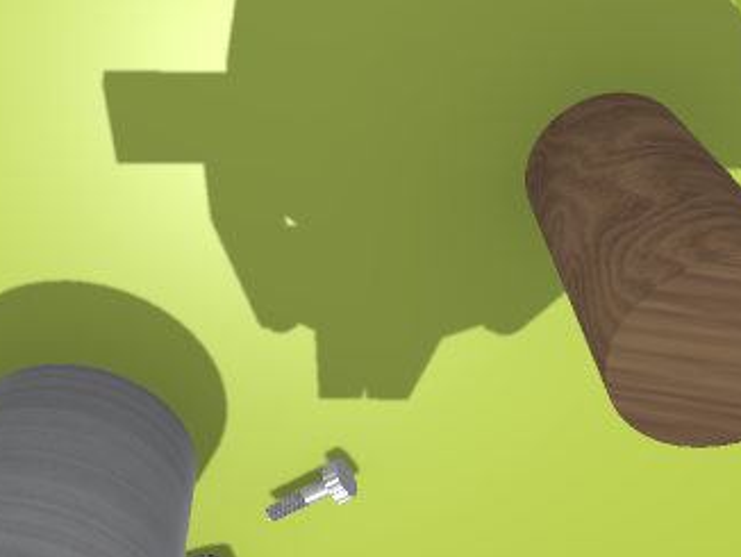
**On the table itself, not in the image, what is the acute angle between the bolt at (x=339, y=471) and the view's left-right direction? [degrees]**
around 33 deg

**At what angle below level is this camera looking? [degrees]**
around 60 deg

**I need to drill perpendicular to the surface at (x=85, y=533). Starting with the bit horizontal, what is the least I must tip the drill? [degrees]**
around 3 deg

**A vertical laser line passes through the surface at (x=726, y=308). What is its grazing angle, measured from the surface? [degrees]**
around 90 deg

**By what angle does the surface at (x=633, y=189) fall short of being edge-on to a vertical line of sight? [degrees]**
around 0 deg

